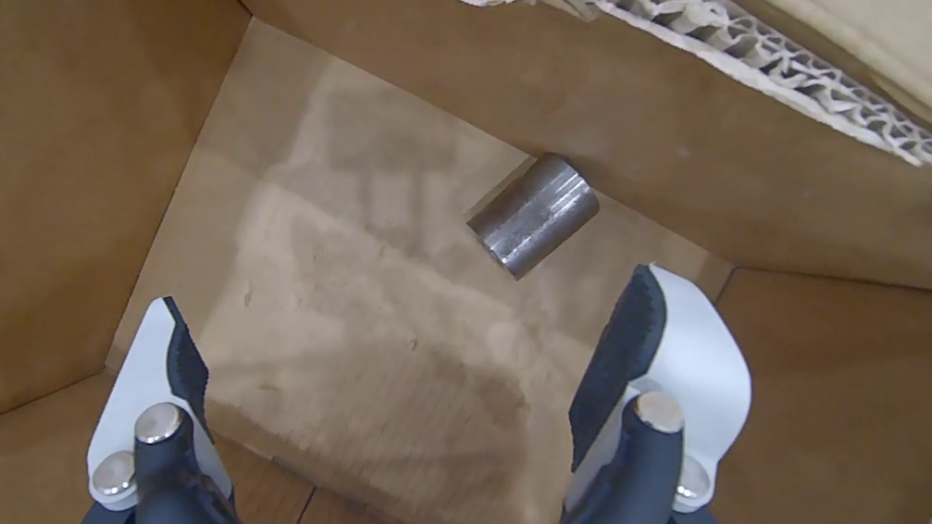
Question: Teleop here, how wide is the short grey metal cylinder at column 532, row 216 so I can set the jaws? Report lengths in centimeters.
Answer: That'd be about 5.6 cm.

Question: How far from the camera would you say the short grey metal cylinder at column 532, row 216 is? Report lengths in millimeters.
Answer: The camera is 204 mm from the short grey metal cylinder at column 532, row 216.

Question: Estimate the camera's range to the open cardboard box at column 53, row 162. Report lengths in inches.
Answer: I'd estimate 6.4 in.

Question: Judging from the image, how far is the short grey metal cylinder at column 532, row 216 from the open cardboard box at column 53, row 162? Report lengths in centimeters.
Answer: About 19.4 cm, straight-line.

